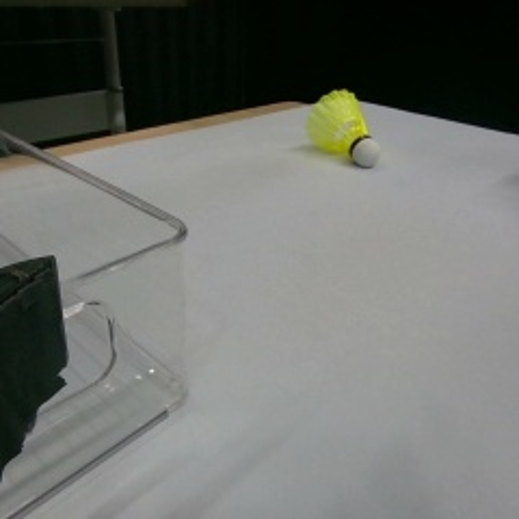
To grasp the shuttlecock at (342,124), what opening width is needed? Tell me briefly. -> Something like 5.7 cm.
